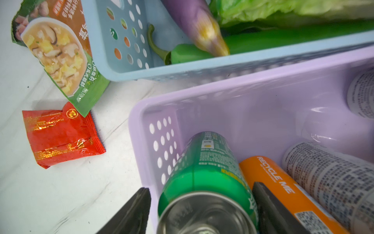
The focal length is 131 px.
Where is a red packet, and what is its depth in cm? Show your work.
Pixel: (60, 135)
Edges: (57, 110), (70, 160)
Apparent size = sqrt((70 - 57)^2 + (160 - 110)^2) = 52 px
True size ≈ 6.8 cm
Distance = focal length * true size / apparent size = 131 * 6.8 / 52 = 17.1 cm
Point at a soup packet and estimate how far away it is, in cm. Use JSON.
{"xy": [60, 50], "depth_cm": 16.6}
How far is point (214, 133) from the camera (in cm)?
16.7
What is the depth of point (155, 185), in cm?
10.5
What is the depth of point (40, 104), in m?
0.19
